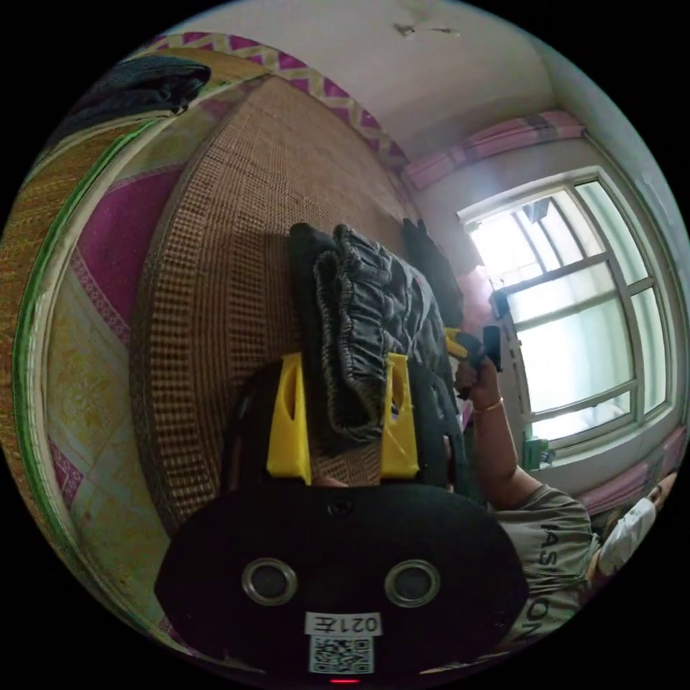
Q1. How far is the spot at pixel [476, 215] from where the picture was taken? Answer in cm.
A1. Close to 117.7 centimeters.

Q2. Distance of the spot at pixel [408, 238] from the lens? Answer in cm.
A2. I'd estimate 59.8 centimeters.

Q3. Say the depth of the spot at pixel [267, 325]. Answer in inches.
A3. Approximately 6.3 inches.

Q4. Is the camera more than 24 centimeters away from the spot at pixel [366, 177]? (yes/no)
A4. yes

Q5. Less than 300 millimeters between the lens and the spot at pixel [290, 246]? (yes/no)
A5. yes

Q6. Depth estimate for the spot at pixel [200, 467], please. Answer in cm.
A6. Around 9.2 centimeters.

